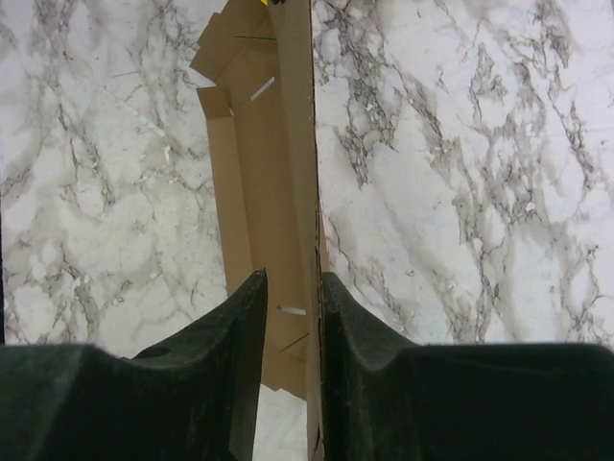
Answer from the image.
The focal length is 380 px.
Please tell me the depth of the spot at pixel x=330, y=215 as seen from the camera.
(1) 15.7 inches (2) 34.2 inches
1

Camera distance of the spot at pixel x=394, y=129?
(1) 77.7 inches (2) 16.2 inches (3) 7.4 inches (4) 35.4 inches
2

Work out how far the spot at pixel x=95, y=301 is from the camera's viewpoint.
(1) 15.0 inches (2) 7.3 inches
1

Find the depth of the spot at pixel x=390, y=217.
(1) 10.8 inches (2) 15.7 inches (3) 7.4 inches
2

